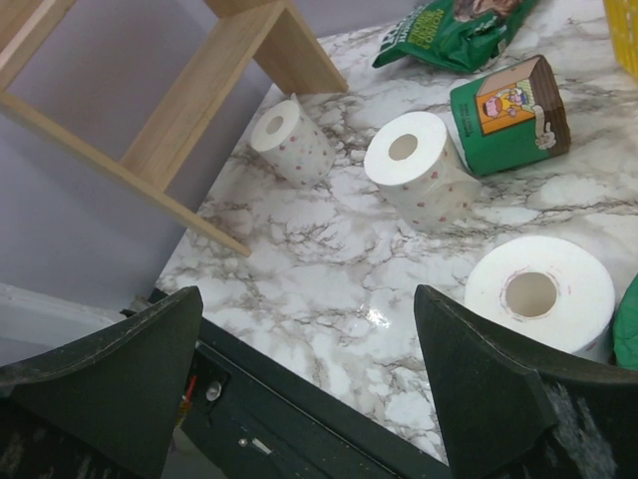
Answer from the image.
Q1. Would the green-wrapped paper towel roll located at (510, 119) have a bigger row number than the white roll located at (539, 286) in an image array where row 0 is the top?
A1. no

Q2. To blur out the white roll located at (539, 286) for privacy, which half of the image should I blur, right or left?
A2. right

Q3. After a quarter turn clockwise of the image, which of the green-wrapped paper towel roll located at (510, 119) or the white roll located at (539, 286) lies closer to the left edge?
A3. the white roll

